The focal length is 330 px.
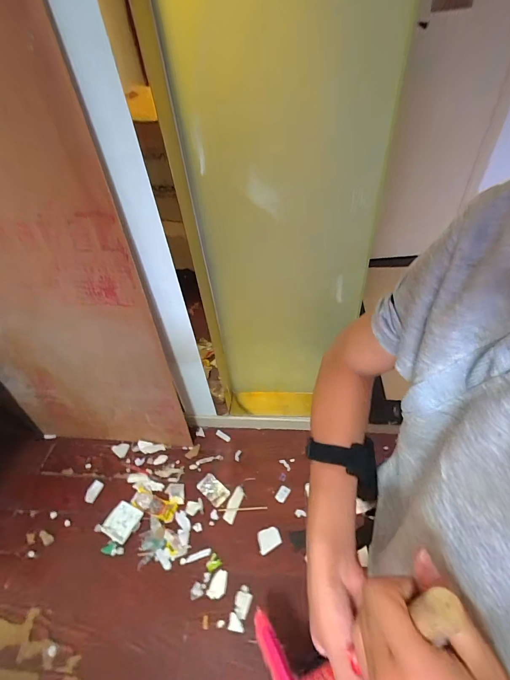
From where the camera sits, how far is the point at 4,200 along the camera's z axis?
85.6 cm

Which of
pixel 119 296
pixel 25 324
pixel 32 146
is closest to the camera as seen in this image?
pixel 32 146

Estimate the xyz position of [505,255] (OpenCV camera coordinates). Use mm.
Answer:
(151, -51, 197)

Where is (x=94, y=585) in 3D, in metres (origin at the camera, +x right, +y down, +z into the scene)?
(-0.567, 0.870, 1.157)

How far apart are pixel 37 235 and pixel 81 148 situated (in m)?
0.33

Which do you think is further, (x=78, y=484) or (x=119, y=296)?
(x=78, y=484)

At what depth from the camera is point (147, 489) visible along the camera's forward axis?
53.86 inches

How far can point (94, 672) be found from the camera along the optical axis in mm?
1005

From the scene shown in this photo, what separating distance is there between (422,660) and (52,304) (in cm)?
119.8

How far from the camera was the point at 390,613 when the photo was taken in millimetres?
199

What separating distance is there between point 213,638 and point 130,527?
0.47 m

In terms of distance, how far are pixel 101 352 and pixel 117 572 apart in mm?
793

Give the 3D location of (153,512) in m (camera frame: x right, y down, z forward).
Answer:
(-0.403, 0.684, 1.300)

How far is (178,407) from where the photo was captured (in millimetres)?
1396

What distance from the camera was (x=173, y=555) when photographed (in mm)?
1191

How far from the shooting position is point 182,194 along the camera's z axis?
97.7 cm

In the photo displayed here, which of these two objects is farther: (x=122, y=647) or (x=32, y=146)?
(x=122, y=647)

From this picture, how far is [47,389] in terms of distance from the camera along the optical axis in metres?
1.38

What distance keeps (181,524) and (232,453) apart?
1.127 feet

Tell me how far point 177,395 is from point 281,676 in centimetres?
90.9

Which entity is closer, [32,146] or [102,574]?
[32,146]

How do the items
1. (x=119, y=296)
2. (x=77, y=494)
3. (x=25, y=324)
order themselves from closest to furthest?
1. (x=119, y=296)
2. (x=25, y=324)
3. (x=77, y=494)

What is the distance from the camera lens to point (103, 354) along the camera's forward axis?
47.44 inches
